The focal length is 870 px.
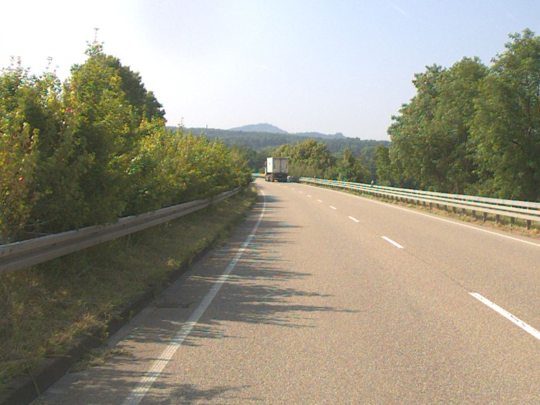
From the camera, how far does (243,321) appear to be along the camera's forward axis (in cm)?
964

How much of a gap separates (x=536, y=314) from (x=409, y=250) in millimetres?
9209

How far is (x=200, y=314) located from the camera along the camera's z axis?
10186 mm

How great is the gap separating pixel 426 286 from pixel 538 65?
69583 millimetres

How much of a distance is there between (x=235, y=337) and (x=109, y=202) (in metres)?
3.40

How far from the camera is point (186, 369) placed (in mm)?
7205

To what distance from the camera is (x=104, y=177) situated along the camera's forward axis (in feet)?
37.4

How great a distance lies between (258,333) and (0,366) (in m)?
3.20

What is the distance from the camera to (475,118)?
70.9m

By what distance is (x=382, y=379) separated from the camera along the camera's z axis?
6790 mm

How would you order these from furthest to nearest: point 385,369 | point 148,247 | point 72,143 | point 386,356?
point 148,247 → point 72,143 → point 386,356 → point 385,369

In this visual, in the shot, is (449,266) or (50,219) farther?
(449,266)

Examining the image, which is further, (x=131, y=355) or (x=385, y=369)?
(x=131, y=355)

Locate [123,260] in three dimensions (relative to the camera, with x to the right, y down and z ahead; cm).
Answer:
(-219, 84, 1322)

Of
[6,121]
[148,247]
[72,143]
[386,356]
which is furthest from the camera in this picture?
[148,247]

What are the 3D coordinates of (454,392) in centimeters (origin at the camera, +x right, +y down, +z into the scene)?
(136, 134, 637)

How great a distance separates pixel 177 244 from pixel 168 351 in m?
9.19

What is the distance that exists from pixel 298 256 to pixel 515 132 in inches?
2242

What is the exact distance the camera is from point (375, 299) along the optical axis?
11431mm

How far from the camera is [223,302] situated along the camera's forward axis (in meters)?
11.1

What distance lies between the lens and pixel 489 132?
71.6 m

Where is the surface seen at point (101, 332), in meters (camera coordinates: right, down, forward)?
(-1.56, 1.15, 8.16)
